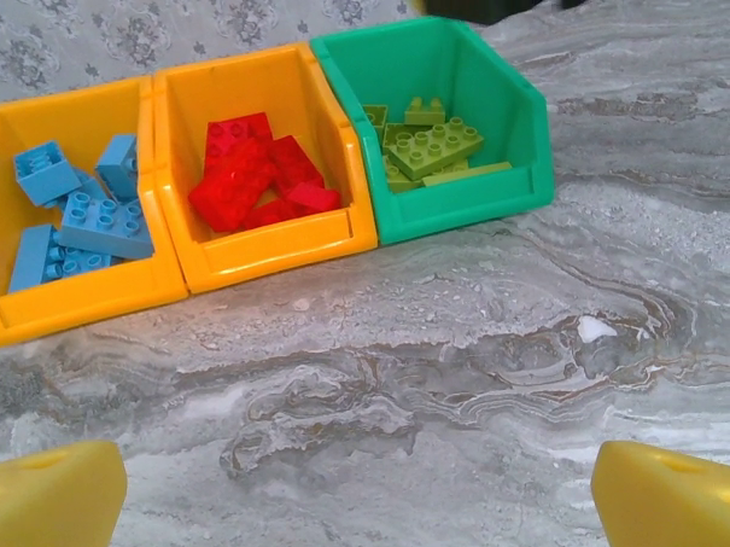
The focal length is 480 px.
what sideways move puts the gripper in line with the blue bricks near (86, 211)? (in centimeters) Format: JSON Positive means right.
=> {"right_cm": -17.8}
Would a 10 centimeters advance of the TCP along its approach vector fall short of the blue bricks near (86, 211)? Format: JSON
=> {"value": true}
